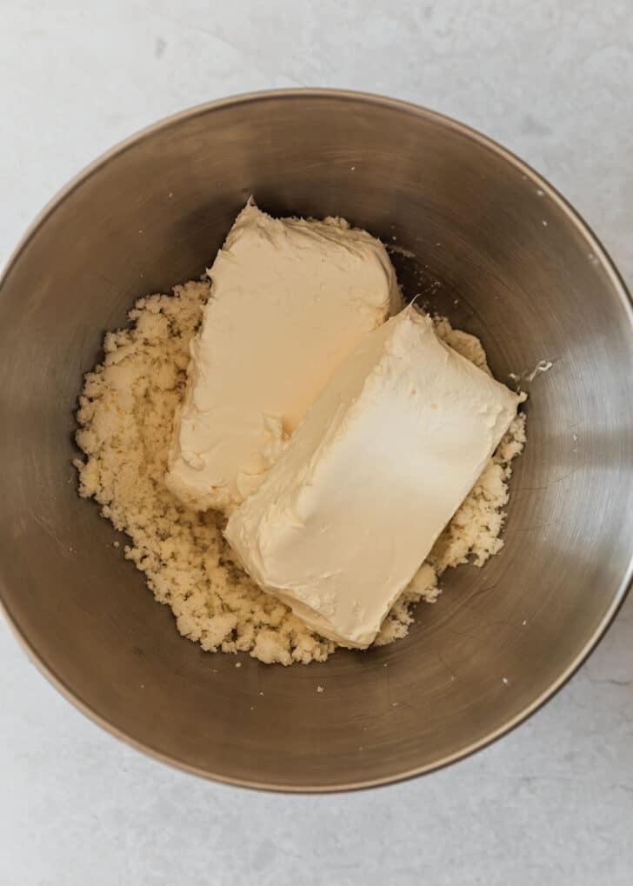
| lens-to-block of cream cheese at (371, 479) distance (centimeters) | 39.1 |
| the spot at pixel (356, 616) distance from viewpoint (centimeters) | 39.8 |
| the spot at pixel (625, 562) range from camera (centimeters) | 37.0 |
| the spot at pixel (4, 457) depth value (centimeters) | 37.8 |
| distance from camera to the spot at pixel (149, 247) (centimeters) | 40.2 |
